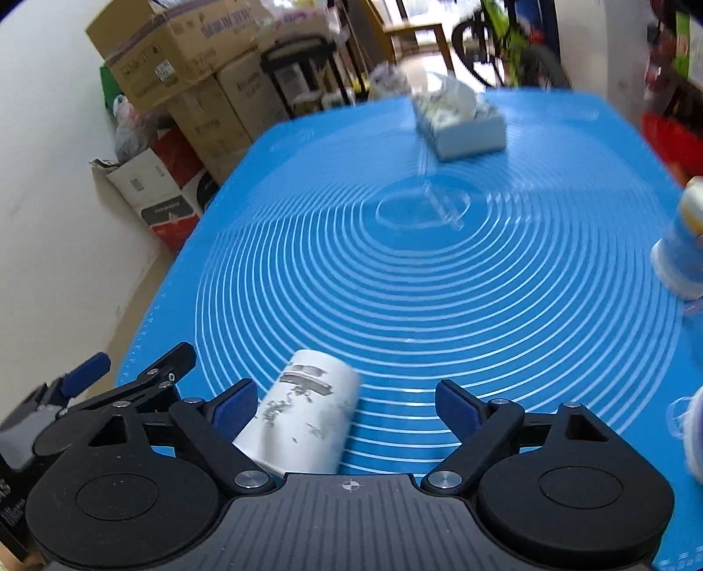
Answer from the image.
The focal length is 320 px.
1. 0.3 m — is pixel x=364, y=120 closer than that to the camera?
no
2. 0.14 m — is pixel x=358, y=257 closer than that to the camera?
no
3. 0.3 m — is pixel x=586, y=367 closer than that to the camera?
yes
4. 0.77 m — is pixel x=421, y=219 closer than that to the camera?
yes
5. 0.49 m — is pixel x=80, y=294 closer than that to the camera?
no
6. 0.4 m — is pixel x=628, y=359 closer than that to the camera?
yes
